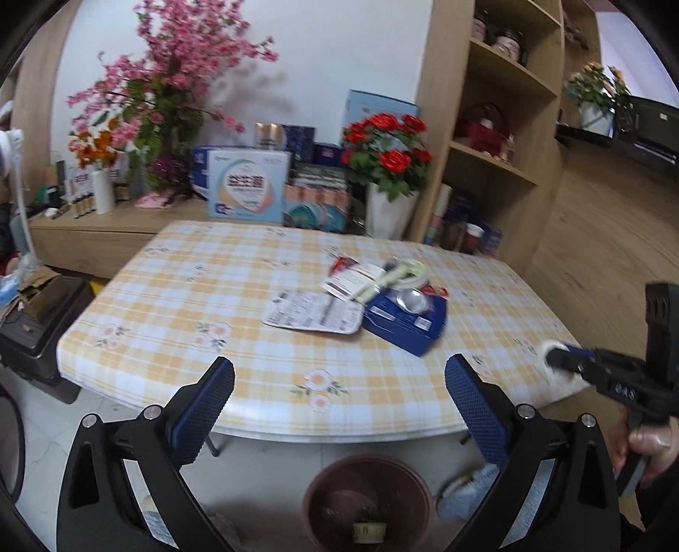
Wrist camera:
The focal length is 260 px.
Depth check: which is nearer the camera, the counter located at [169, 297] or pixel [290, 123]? the counter located at [169, 297]
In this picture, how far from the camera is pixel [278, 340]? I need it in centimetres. 39.8 centimeters
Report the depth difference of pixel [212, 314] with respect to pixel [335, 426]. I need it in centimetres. 11.5 centimeters
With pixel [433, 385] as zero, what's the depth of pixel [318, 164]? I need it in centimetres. 55.9 centimeters
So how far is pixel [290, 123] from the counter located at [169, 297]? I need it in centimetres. 85.6 centimeters
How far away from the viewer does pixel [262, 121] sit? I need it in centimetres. 90.8 centimeters
